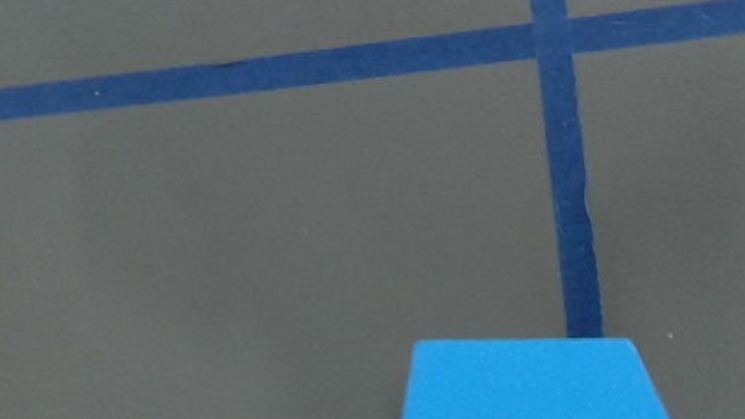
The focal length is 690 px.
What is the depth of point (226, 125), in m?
0.202
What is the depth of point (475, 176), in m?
0.193
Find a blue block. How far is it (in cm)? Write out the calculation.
Position in the image: (500, 410)
Edges: (404, 410), (664, 410)
Size in the image = 664 - 404 = 260 px
Real size ≈ 4.5 cm
Distance = focal length · real size / size in the image = 690 · 4.5 / 260 = 11.9 cm
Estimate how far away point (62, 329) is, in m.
0.205
